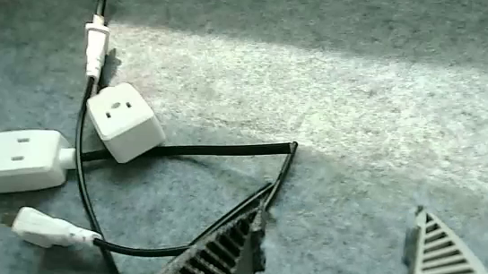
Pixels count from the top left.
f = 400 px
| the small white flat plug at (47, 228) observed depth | 19.0 cm |
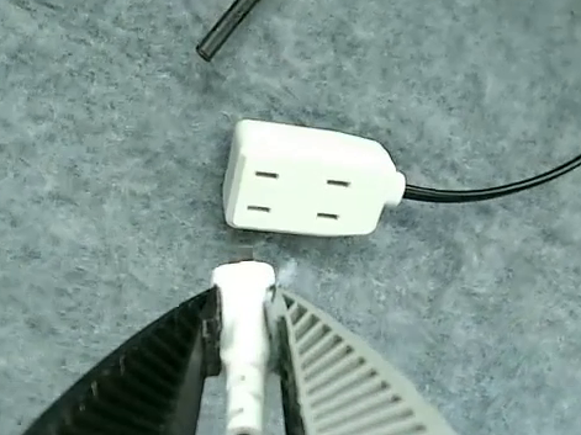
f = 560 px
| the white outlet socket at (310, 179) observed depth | 16.6 cm |
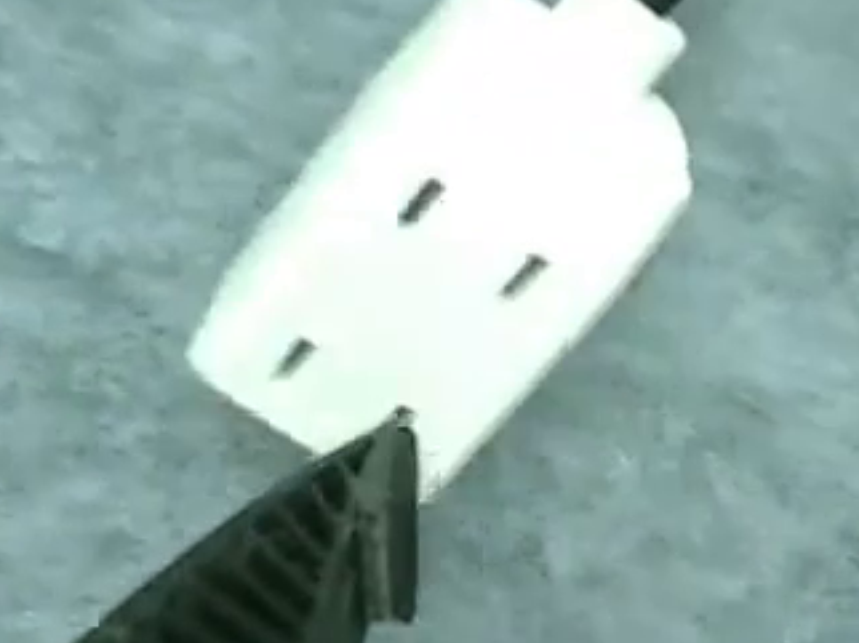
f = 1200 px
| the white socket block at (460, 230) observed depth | 11.4 cm |
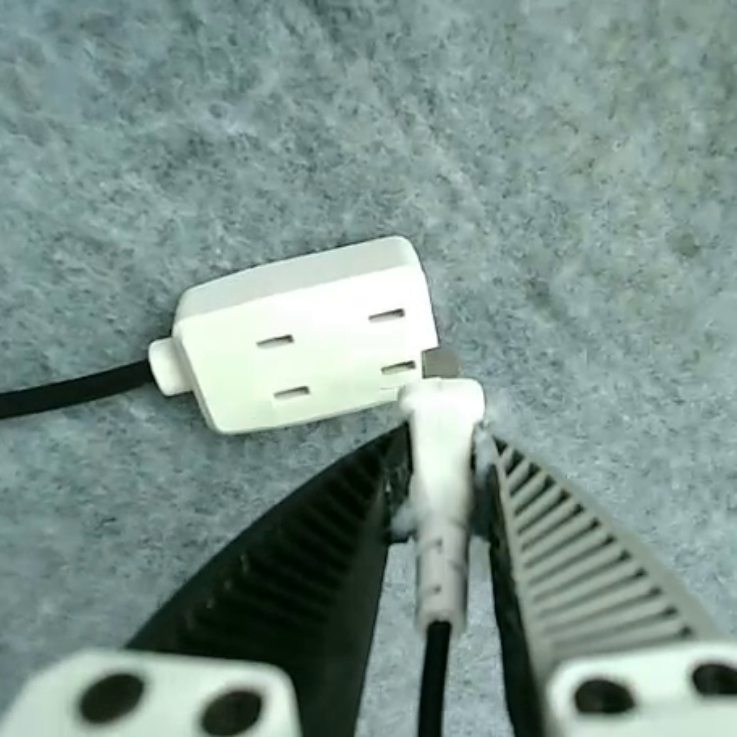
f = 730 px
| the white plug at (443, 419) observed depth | 13.1 cm |
